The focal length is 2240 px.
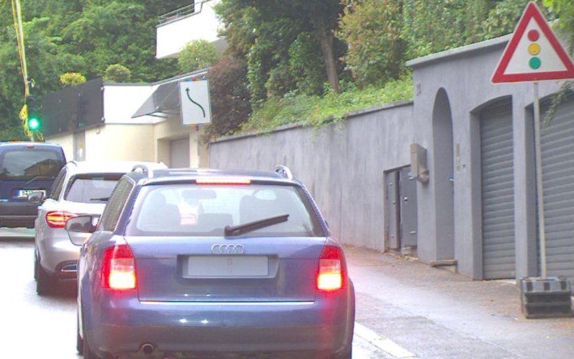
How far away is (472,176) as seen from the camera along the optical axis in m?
27.1

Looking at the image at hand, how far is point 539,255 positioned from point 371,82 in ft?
60.9

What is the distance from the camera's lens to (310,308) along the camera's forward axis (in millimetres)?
13547

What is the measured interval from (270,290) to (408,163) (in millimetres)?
17972

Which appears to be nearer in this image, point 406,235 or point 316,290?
point 316,290

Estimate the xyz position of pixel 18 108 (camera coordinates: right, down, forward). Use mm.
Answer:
(-7907, -2058, 66175)

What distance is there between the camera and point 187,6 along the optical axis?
69.6 metres

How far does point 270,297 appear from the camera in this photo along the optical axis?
13514mm

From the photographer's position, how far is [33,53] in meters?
66.0

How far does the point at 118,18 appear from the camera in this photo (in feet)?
221

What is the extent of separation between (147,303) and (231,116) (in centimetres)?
3106

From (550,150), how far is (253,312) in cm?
748

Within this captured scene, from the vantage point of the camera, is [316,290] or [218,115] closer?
[316,290]

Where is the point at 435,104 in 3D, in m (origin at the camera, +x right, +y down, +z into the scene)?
(1.94, -0.97, 29.36)

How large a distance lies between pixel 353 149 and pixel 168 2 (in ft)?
112

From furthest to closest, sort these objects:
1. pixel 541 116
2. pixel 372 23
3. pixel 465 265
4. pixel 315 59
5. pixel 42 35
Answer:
1. pixel 42 35
2. pixel 315 59
3. pixel 372 23
4. pixel 465 265
5. pixel 541 116

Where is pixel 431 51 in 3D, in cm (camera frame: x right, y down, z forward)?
(221, -194, 3430)

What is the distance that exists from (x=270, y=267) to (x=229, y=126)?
3308 centimetres

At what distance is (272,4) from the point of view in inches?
1620

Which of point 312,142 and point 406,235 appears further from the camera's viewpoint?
point 312,142

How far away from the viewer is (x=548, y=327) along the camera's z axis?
19623 millimetres

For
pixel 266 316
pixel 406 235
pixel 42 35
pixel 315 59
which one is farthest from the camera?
pixel 42 35

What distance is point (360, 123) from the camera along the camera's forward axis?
1353 inches
